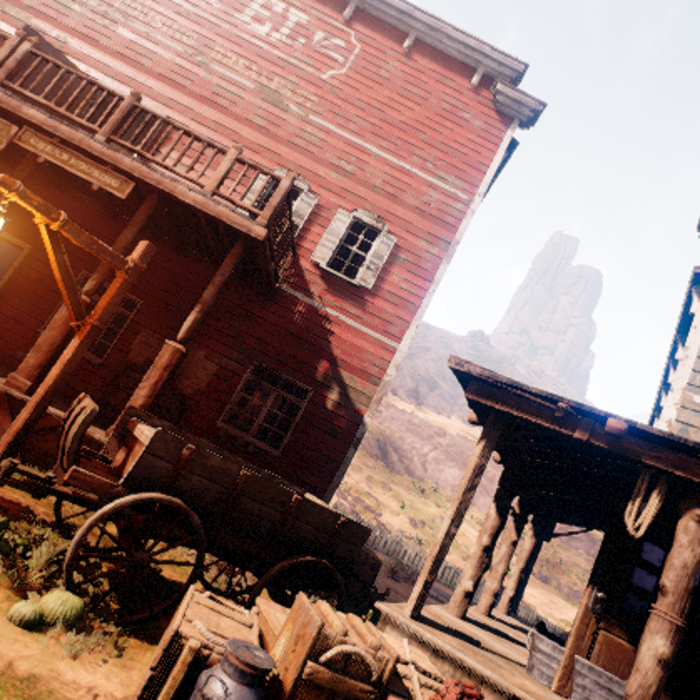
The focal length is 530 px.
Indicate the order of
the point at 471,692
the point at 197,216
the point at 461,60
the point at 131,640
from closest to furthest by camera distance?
1. the point at 471,692
2. the point at 131,640
3. the point at 197,216
4. the point at 461,60

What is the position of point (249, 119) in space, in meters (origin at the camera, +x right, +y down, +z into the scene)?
(-2.30, -5.34, 12.43)

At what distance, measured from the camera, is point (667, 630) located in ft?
15.5

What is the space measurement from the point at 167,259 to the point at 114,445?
629cm

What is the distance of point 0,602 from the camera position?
14.1ft

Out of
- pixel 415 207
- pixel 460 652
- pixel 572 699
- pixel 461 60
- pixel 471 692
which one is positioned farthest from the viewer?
pixel 461 60

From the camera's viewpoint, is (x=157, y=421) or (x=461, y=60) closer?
(x=157, y=421)

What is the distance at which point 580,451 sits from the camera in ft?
27.0

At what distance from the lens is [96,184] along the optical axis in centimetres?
842

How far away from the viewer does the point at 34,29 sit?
41.1 ft

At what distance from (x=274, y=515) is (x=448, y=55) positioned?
12336mm

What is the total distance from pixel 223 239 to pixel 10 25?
800 centimetres

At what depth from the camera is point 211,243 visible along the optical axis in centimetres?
984

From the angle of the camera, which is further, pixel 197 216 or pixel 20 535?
pixel 197 216

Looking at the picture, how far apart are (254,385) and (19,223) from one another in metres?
5.98

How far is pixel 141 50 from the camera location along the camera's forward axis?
1260 centimetres

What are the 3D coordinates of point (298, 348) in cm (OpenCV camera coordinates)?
(-108, -5, 1138)

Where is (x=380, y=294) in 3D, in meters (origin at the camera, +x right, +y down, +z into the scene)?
(0.68, -1.23, 11.76)

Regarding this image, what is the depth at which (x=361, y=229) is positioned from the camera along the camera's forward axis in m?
12.3

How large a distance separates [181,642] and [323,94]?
12112mm

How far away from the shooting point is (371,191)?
40.3ft

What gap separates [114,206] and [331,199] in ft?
14.9
